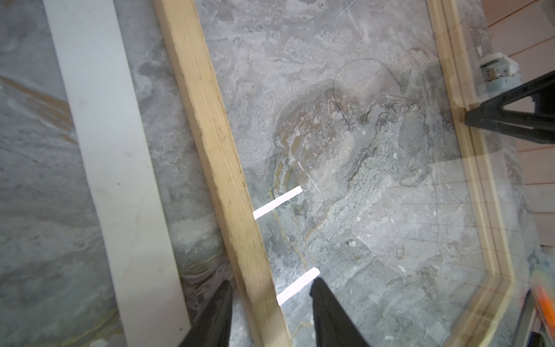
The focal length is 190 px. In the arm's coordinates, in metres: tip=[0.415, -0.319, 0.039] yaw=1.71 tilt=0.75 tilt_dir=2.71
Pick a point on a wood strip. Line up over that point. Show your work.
Wood strip: at (81, 20)
Going straight down, the gripper lands at: (265, 288)
Offset right in the picture ~ -0.085 m
Offset up in the picture ~ 0.116 m
Picture right, in the arm's axes = (cos(yaw), sin(yaw)) = (cos(1.71), sin(1.71)) = (-0.139, 0.990)
Picture up, in the arm's axes = (-sin(yaw), cos(yaw)) = (-0.990, -0.139)
Move = offset right * picture right + offset up * picture up = -0.085 * (-0.139, 0.990) + 0.116 * (-0.990, -0.139) = (-0.103, -0.100) m
New position = tip + move = (0.415, -0.319) + (-0.103, -0.100) = (0.312, -0.419) m
Length of the move = sqrt((-0.103)**2 + (-0.100)**2) = 0.144 m
Already lined up (within 0.02 m)? 0.144 >= 0.02, so no
